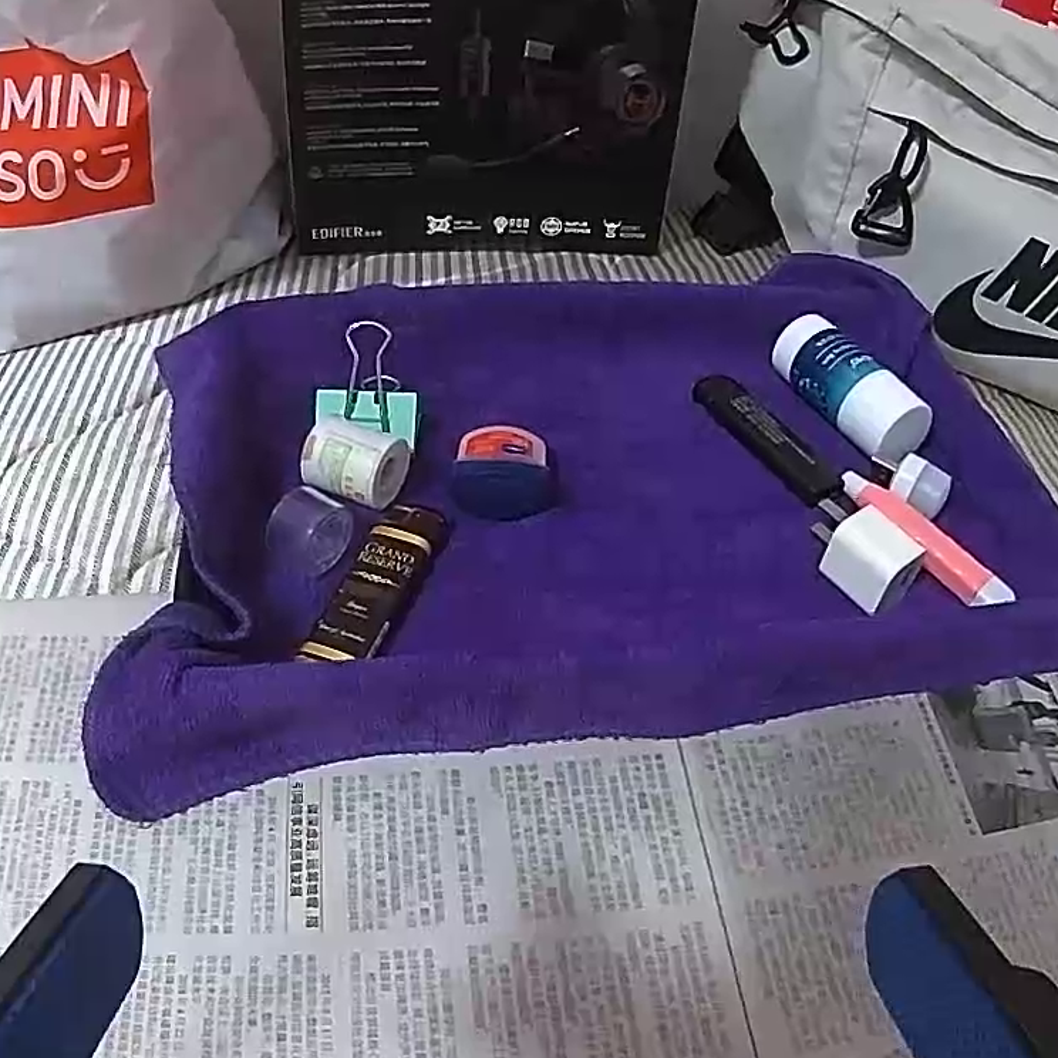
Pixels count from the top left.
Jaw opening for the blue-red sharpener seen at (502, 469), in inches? around 1.5 inches
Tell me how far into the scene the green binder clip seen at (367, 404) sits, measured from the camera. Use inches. around 13.4 inches
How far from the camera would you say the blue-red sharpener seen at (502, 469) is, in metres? around 0.315 metres
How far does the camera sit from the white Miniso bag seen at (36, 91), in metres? around 0.291 metres
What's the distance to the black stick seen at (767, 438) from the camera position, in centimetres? around 34.9 centimetres
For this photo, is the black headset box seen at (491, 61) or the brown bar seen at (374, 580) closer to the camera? the brown bar
